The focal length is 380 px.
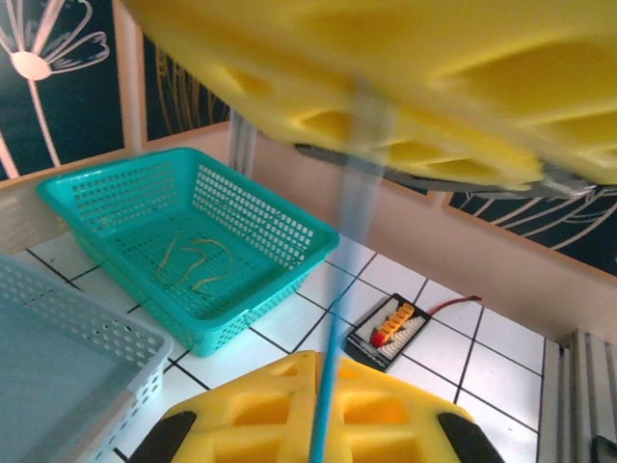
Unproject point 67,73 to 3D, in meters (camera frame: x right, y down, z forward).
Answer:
(-0.311, -0.207, 0.489)

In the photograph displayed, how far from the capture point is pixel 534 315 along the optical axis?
66.6 centimetres

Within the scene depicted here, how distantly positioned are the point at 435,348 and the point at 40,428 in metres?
0.472

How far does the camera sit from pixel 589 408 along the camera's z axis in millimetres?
504

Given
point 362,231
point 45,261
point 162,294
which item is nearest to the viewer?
point 162,294

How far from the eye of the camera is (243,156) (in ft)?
2.800

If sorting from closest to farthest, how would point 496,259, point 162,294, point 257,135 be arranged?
point 162,294 → point 496,259 → point 257,135

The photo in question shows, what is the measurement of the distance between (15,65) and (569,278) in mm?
830

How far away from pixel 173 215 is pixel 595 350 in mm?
731

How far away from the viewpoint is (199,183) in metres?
0.672

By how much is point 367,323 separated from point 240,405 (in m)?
0.481

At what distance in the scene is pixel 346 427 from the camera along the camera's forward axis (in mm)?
60

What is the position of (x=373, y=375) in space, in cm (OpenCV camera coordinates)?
(1.4, 2.9, 7.8)

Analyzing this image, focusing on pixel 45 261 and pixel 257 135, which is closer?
pixel 45 261

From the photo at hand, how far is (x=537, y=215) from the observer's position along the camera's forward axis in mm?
605

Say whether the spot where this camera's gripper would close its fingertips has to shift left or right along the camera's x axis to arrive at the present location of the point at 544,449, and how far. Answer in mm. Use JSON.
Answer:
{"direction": "right", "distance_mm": 277}

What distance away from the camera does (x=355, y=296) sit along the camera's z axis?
1.960ft

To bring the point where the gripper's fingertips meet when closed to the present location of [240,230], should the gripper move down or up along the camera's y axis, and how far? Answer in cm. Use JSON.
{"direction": "up", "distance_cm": 4.0}

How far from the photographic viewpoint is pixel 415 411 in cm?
6.5

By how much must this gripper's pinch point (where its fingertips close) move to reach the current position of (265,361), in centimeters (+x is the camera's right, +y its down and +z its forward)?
(-5.2, 12.3, 37.6)

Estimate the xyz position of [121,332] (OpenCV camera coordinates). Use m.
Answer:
(-0.192, 0.103, 0.395)

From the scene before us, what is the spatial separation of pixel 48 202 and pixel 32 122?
0.340 feet

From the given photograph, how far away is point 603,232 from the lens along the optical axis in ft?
1.863

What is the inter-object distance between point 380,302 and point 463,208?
0.746 feet

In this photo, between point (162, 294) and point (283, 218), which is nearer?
point (162, 294)

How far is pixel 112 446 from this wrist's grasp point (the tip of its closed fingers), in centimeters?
35.5

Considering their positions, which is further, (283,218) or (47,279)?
(283,218)
